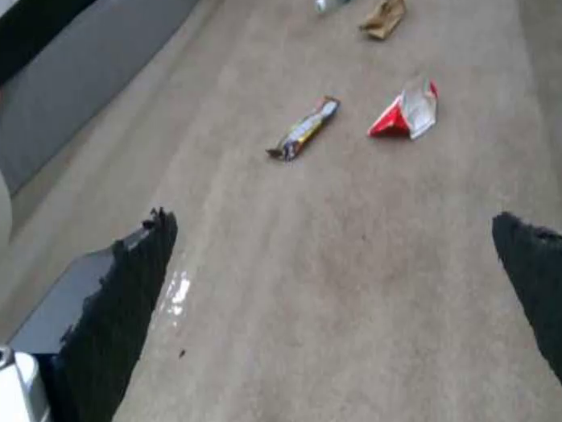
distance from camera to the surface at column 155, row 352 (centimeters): 62.7
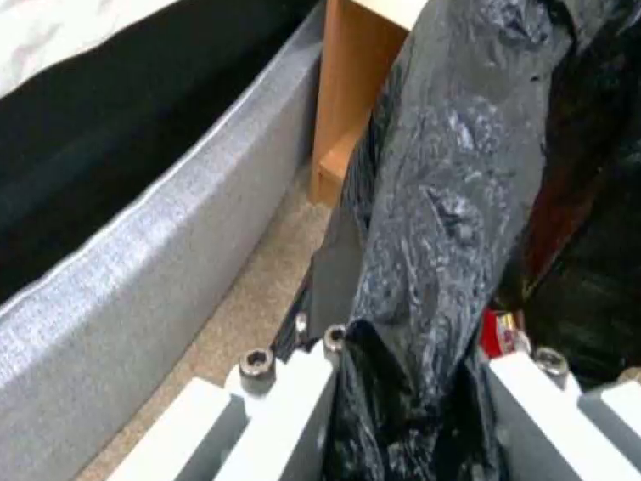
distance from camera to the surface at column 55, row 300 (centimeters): 35.5
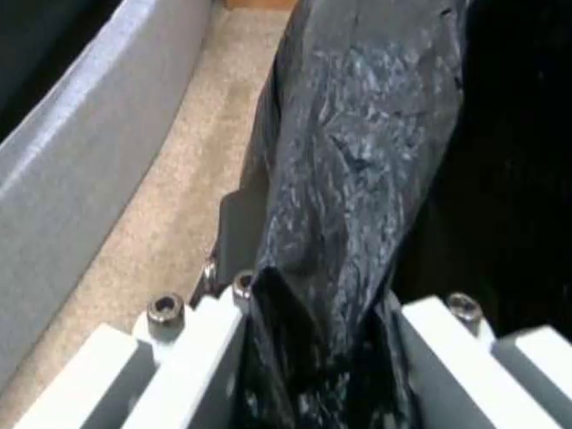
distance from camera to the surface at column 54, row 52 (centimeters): 50.2
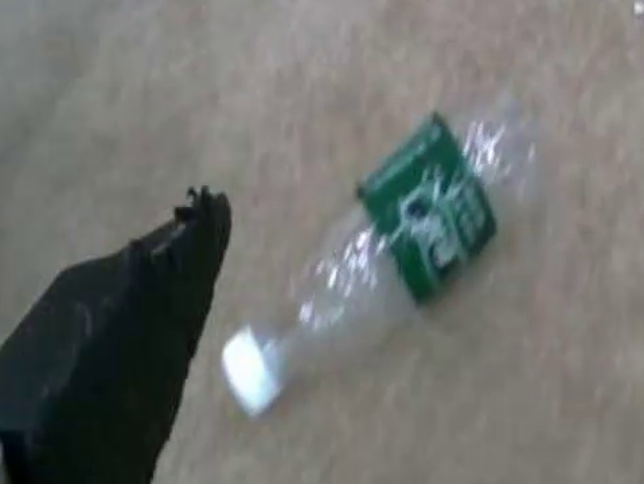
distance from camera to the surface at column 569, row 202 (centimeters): 34.8
